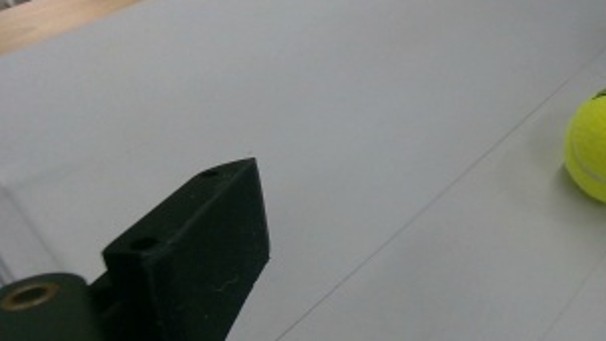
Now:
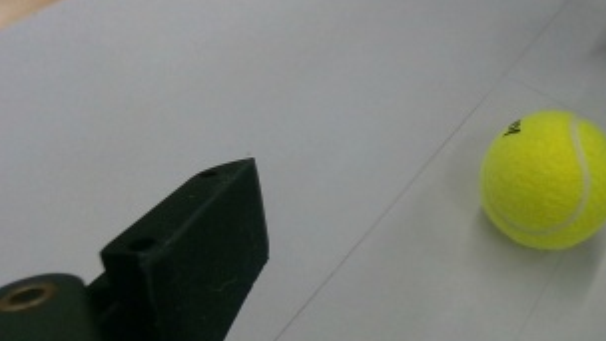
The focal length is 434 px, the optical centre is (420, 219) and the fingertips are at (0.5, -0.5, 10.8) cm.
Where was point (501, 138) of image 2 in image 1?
[589, 101]
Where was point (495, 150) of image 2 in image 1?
[584, 110]
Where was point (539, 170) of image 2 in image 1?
out of view
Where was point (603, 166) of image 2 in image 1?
out of view
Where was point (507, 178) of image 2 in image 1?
[594, 131]
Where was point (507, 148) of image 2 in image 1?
[596, 107]
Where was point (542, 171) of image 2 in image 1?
out of view
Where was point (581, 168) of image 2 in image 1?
out of view
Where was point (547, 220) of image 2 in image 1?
out of view
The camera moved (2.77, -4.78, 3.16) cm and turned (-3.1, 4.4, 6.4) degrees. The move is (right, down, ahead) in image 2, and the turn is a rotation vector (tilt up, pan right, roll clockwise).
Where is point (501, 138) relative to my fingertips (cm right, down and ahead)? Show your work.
Same point in image 1: (589, 101)
Lens distortion: small
Without the rotation = (589, 101) rotated by (3.1, -4.4, -6.4) degrees = (539, 63)
Disparity in y = 63 - 138 = -75 px
Pixels from centre = 63 - 219 = -156 px
Depth = (focal length · move down - pixels from centre · move ahead) / disparity = (434 · (-4.78) - (-156) · 3.16) / (-75) = (-2074.52 - (-492.96)) / (-75) = -1581.56 / (-75) = 21.1 cm
Right of the camera = (x - centre x) · depth / focal length = (501 - 420) · 21.1 / 434 = 3.9 cm
Down from the camera = (y - centre y) · depth / focal length = (138 - 219) · 21.1 / 434 = -3.9 cm
From the fingertips = (right, down, depth) - fingertips = (3.9, -3.9, 21.1) - (0.5, -0.5, 10.8) = (3.4, -3.4, 10.3) cm
Between the fingers? no
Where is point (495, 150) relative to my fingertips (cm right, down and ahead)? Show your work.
Same point in image 1: (584, 110)
Lens distortion: small
Without the rotation = (584, 110) rotated by (3.1, -4.4, -6.4) degrees = (535, 72)
Disparity in y = 72 - 150 = -78 px
Pixels from centre = 72 - 219 = -147 px
Depth = (focal length · move down - pixels from centre · move ahead) / disparity = (434 · (-4.78) - (-147) · 3.16) / (-78) = (-2074.52 - (-464.52)) / (-78) = -1610 / (-78) = 20.6 cm
Right of the camera = (x - centre x) · depth / focal length = (495 - 420) · 20.6 / 434 = 3.6 cm
Down from the camera = (y - centre y) · depth / focal length = (150 - 219) · 20.6 / 434 = -3.3 cm
From the fingertips = (right, down, depth) - fingertips = (3.6, -3.3, 20.6) - (0.5, -0.5, 10.8) = (3.1, -2.8, 9.8) cm
Between the fingers? no
